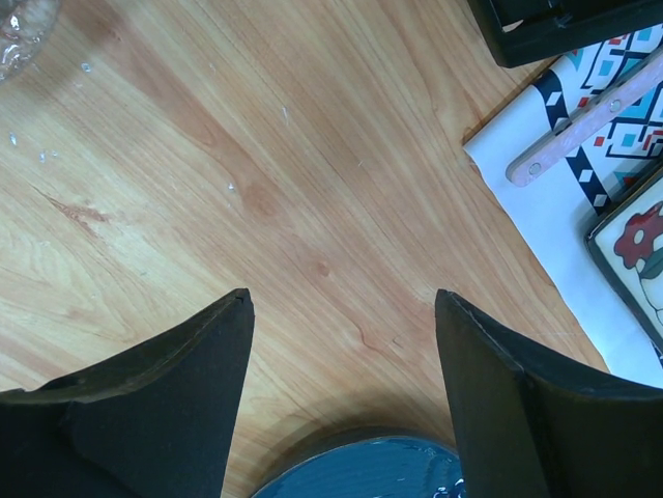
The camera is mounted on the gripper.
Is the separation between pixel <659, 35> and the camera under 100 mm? no
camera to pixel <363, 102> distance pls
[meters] about 0.192 m
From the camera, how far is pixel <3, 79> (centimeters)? about 16.1 cm
